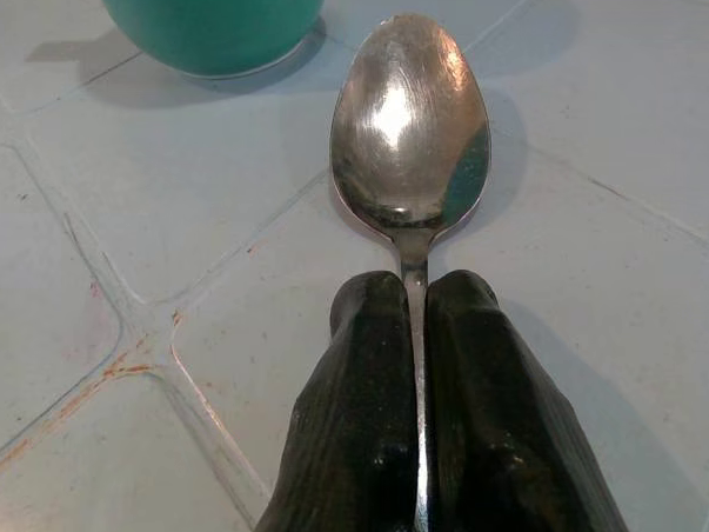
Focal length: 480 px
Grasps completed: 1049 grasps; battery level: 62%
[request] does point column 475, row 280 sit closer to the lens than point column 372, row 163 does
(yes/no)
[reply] Yes.
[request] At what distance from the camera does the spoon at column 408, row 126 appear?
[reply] 11.8 cm.
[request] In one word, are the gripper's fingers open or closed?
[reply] Closed
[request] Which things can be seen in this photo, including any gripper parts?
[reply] A metal spoon, two black gripper fingers and part of a green rounded object are on or above a pale tiled surface.
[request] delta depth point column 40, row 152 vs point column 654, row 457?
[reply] 6.7 cm.
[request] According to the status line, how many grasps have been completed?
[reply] 1049 grasps
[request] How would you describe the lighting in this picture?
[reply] Indoor light with soft shadows
